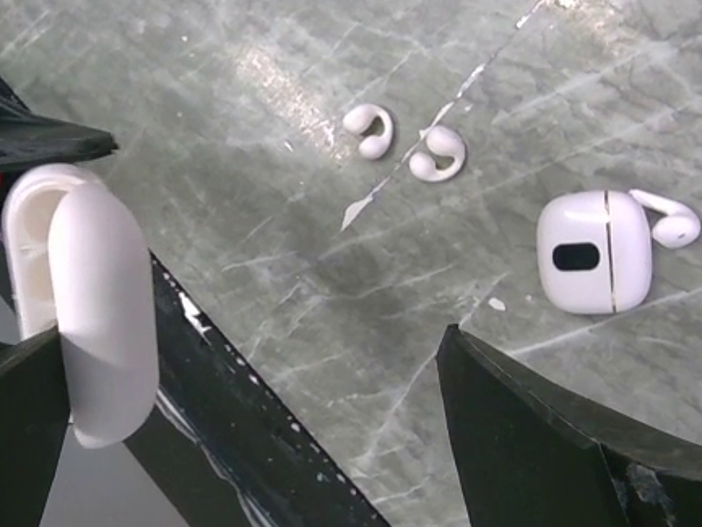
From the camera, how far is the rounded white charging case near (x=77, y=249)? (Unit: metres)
around 0.138m

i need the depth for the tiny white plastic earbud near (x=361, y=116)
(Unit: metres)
around 0.324m

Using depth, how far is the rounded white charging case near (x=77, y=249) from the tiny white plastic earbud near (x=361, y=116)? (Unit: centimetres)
around 21.7cm

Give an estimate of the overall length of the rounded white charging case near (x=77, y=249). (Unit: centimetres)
around 6.7cm

